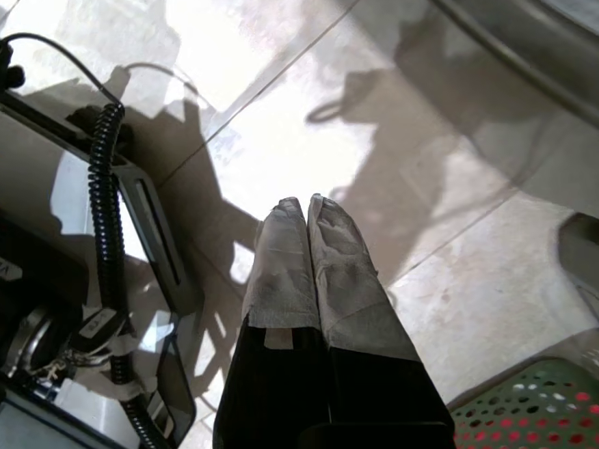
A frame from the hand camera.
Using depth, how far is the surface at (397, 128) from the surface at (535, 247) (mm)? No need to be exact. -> Roughly 262 mm
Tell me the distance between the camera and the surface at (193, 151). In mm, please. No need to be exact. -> Roughly 645 mm
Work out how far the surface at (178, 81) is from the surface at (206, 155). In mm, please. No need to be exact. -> Roughly 112 mm
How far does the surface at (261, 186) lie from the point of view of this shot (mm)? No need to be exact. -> Roughly 651 mm
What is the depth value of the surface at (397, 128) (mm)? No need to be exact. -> Roughly 628 mm
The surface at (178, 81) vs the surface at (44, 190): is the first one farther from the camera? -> Yes
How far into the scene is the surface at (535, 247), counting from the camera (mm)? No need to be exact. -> Roughly 649 mm
